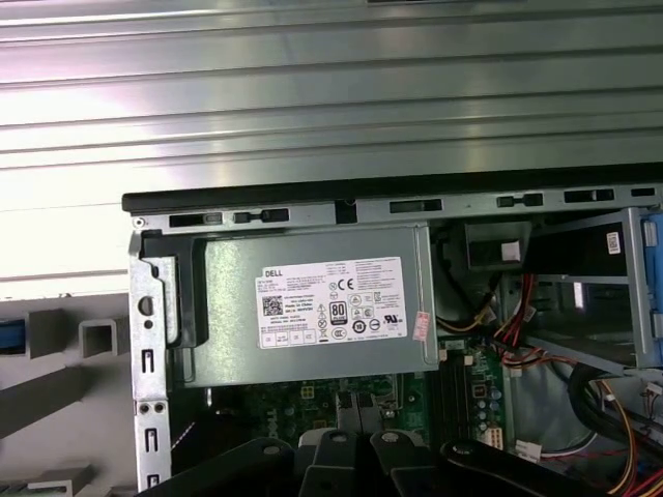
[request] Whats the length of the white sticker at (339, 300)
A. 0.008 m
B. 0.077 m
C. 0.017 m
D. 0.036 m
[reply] B
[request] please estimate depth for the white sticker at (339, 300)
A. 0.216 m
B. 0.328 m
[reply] A
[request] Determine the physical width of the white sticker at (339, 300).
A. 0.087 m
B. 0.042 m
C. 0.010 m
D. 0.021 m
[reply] B
